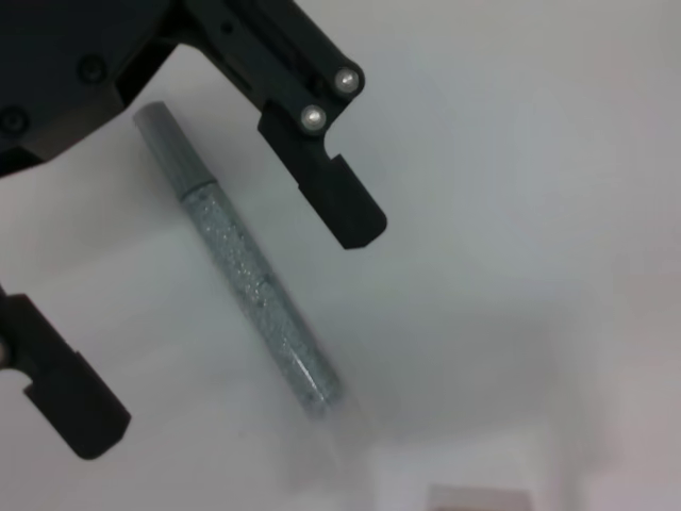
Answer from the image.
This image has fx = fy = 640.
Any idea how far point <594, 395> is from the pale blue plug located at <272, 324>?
No pale blue plug in view, so I can't say.
